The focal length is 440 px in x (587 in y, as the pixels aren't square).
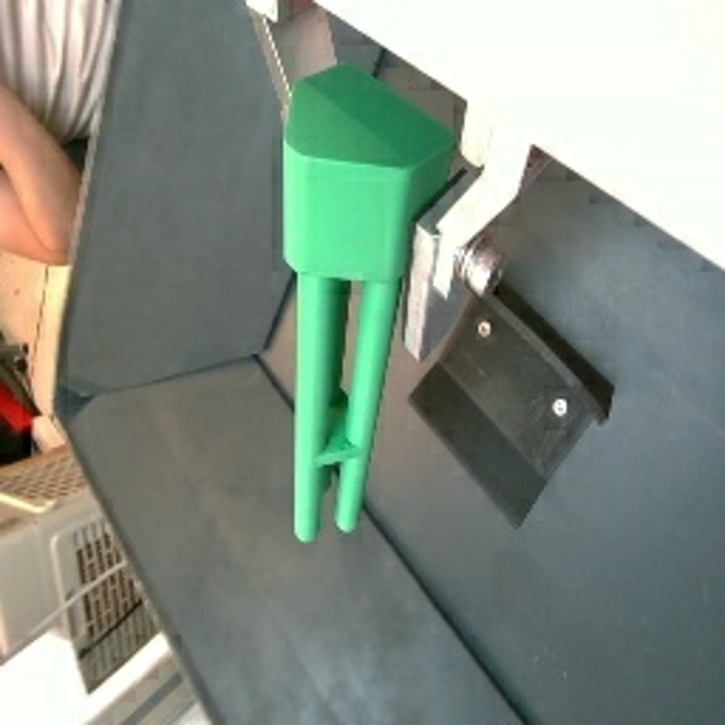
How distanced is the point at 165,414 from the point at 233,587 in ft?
0.57

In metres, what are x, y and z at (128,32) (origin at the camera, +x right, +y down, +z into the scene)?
(-0.194, -0.213, 0.376)

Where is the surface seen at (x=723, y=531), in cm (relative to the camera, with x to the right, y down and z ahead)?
(26.0, 8.9, 30.9)

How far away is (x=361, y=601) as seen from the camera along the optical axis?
1.427ft

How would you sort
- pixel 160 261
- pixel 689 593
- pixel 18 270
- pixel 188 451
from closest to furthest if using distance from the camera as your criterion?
pixel 689 593, pixel 160 261, pixel 188 451, pixel 18 270

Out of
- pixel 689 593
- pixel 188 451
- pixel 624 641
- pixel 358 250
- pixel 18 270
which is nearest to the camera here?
pixel 358 250

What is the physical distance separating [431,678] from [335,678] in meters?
0.09

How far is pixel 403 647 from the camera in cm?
42.0

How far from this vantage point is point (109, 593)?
928 mm

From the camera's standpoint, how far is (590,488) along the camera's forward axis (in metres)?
0.35

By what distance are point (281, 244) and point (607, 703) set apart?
43.1cm

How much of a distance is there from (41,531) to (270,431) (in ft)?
2.18

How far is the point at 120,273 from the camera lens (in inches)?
18.36

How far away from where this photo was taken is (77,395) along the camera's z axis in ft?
1.74

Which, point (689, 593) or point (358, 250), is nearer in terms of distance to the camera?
point (358, 250)

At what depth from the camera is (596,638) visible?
1.189ft

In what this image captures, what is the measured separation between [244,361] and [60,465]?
784 millimetres

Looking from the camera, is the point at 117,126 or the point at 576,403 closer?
the point at 576,403

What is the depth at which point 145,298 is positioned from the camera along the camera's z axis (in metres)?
0.48

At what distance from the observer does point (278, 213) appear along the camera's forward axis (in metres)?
0.45

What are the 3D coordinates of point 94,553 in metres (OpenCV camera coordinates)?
(-0.558, 0.309, 0.942)

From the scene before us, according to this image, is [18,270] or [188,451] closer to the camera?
[188,451]

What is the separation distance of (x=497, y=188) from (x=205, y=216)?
1.342ft
